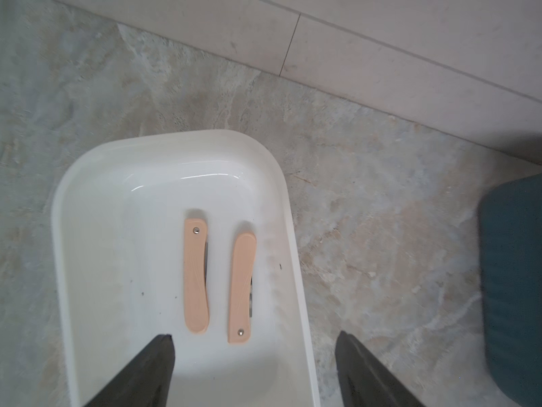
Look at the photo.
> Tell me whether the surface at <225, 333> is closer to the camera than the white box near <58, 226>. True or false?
False
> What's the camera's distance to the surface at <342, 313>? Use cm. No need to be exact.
22
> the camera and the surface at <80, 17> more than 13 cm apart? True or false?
True
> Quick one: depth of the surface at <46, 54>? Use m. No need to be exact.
0.21
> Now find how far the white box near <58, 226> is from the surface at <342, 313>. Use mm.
241
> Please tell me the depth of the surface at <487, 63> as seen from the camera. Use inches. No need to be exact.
8
